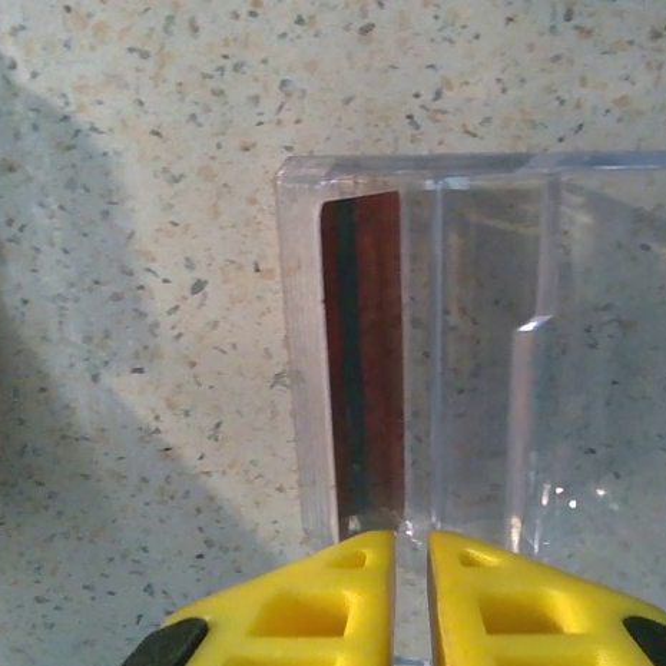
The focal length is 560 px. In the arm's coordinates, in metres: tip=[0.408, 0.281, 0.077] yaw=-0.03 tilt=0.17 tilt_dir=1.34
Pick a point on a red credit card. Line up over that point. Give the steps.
Red credit card: pixel (361, 357)
Spot straight below the gripper: (402, 416)
Offset right in the picture ≈ -0.010 m
Offset up in the picture ≈ 0.017 m
Picture right, in the arm's axes = (cos(yaw), sin(yaw)) = (cos(-0.03), sin(-0.03)) = (1.000, -0.030)
Picture up, in the arm's axes = (-sin(yaw), cos(yaw)) = (0.030, 1.000)
Move = offset right × picture right + offset up × picture up = -0.010 × (1.000, -0.030) + 0.017 × (0.030, 1.000) = (-0.009, 0.017) m
New position = tip + move = (0.408, 0.281) + (-0.009, 0.017) = (0.399, 0.298) m
Distance to move = √((-0.009)² + 0.017²) = 0.019 m
Lined up before moving (within 0.02 m)? 0.019 < 0.02, so yes
